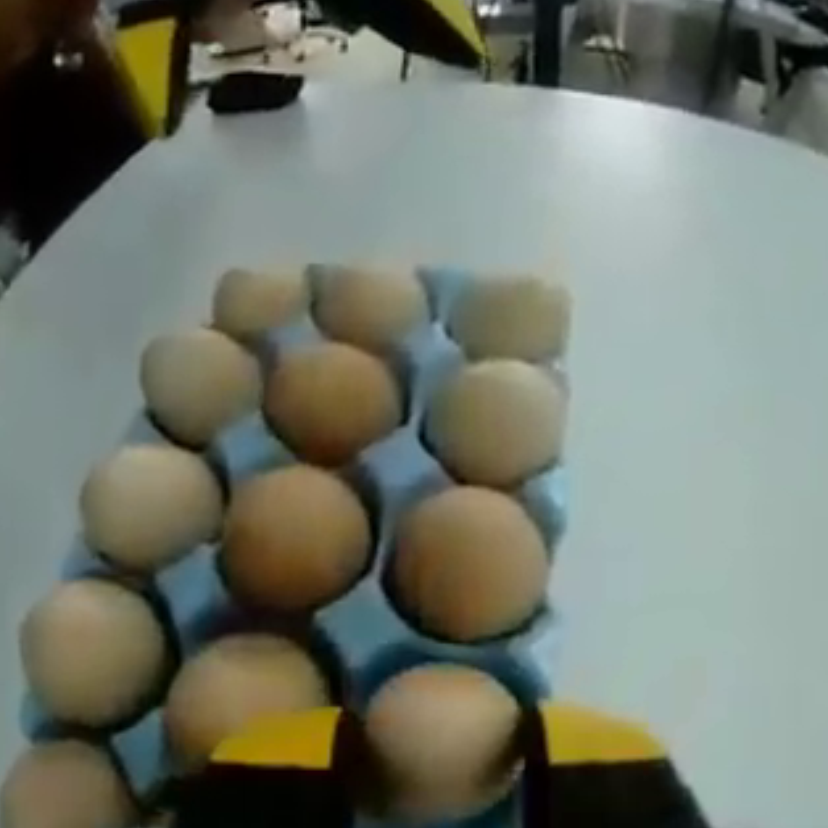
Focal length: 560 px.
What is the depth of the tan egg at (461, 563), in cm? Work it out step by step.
Physical span ≈ 3.8 cm
Edge pixels: (395, 550), (547, 580)
Span in the image = √((547 - 395)² + (580 - 550)²) = 155 px
Distance from the camera = focal length · physical span / span in the image = 560 · 3.8 / 155 = 13.7 cm
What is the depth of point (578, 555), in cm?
17.9
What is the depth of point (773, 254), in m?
0.283
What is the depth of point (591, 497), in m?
0.192
